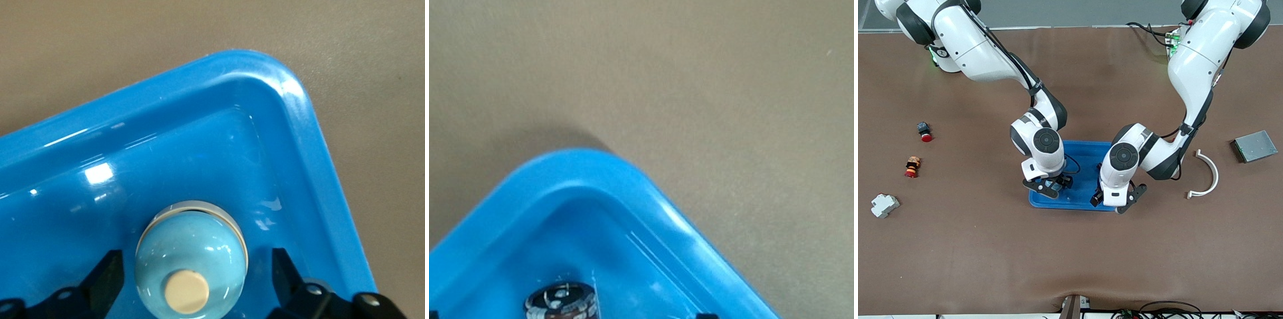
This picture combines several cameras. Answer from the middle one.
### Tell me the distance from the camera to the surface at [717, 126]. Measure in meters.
around 0.189 m

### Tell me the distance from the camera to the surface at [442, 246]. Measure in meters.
around 0.148 m

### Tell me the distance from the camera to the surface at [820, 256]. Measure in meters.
around 0.203 m

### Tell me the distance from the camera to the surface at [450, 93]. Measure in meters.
around 0.173 m

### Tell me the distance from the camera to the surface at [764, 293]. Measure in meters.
around 0.201 m

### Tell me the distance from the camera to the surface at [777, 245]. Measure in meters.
around 0.199 m

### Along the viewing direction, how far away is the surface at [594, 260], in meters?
around 0.187 m

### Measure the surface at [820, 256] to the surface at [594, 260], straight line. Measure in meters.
around 0.102 m

